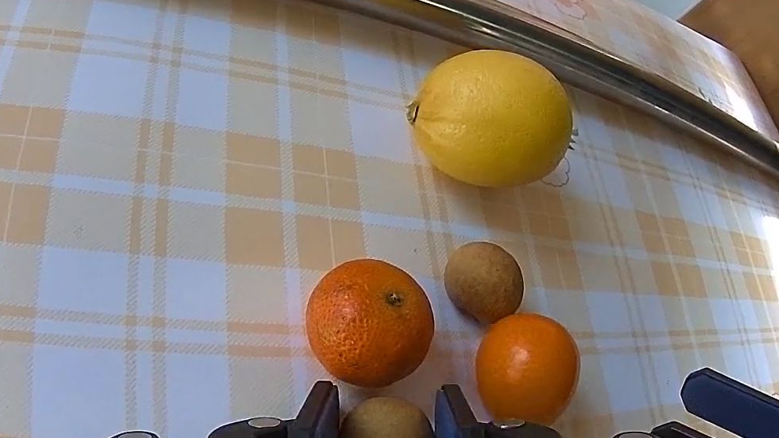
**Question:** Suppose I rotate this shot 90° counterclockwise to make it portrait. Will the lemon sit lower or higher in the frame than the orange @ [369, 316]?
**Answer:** Higher.

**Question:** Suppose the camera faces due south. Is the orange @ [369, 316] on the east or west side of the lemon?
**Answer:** East.

